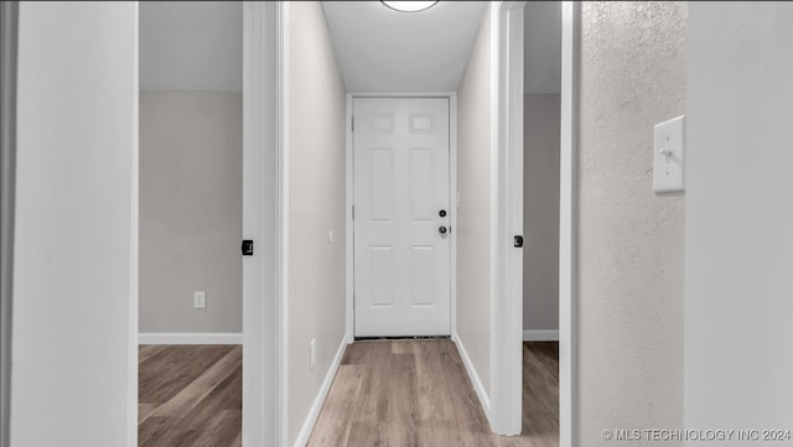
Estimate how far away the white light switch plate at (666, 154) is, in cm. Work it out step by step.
Edge pixels: (668, 119), (668, 192)
Real span ≈ 11.8 cm
Apparent span = 192 - 119 = 73 px
Focal length ≈ 470 px
Distance from the camera = focal length × real span / apparent span = 470 × 11.8 / 73 = 76.0 cm
